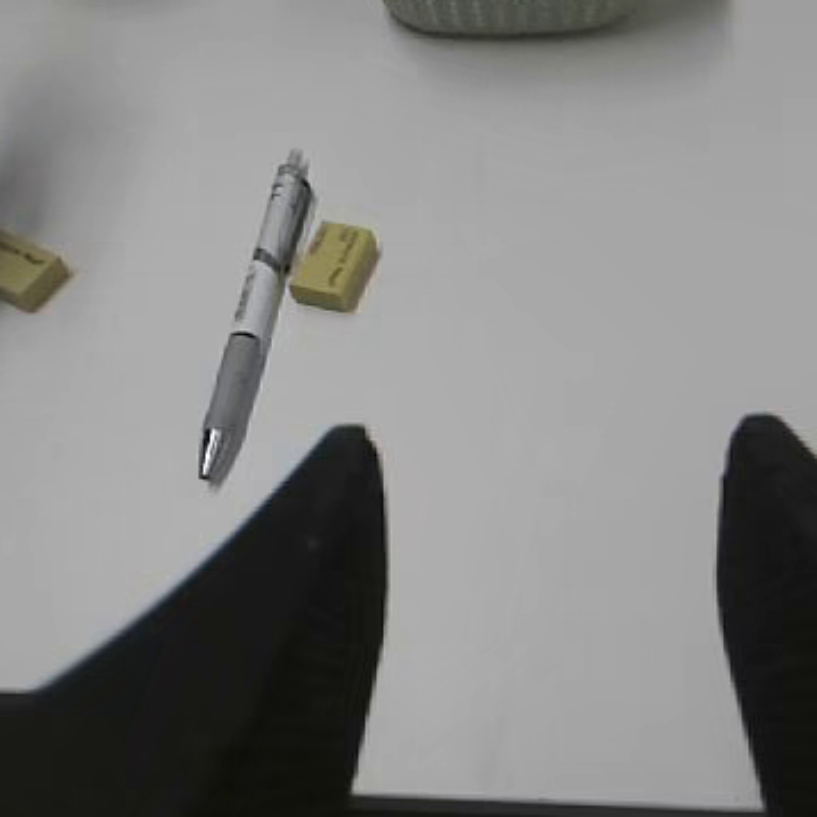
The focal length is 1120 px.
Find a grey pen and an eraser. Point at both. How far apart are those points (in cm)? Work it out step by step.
Grey pen: at (293, 199), depth ≈ 43.0 cm
Eraser: at (7, 268), depth ≈ 40.8 cm
Offset in the image plane ≈ 10.0 cm
Depth offset = 43.0 − 40.8 = 2.2 cm
Distance = √(offset in the image plane² + depth offset²) = √(10.0² + 2.2²) = 10.2 cm
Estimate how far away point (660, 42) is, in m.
0.494
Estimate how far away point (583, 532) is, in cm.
35.3
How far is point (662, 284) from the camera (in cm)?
41.2
